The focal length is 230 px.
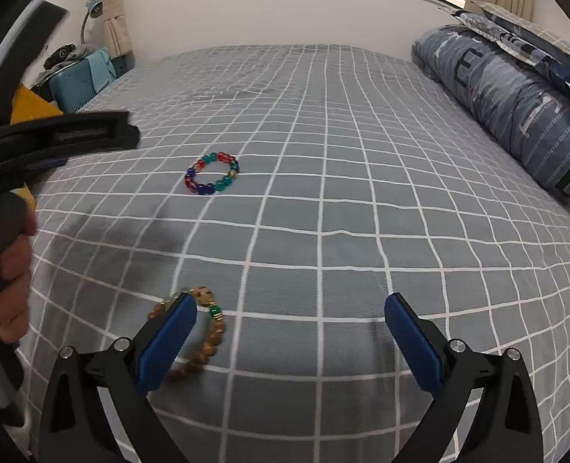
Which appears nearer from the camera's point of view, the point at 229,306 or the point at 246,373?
the point at 246,373

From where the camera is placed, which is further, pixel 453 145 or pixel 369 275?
pixel 453 145

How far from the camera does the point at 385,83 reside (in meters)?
0.571

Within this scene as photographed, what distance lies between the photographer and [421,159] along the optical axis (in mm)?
271

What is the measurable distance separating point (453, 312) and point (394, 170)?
175 mm

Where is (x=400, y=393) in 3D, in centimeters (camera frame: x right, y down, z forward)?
(6.8, 9.7, 10.1)

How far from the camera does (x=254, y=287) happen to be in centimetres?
14.9

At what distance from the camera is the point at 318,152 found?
0.267 m

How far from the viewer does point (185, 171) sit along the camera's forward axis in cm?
24.3

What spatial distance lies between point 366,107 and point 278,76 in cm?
30.6

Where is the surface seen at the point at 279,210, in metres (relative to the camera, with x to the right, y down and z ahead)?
(-0.005, -0.018, 0.198)

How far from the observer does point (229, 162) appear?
248 mm

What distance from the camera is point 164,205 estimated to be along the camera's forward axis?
203mm

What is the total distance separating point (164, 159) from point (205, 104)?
237 mm

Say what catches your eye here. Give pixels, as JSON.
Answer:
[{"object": "brown bead bracelet", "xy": [210, 336]}]

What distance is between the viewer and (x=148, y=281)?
0.148 m

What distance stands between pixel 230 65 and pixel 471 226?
0.854 metres
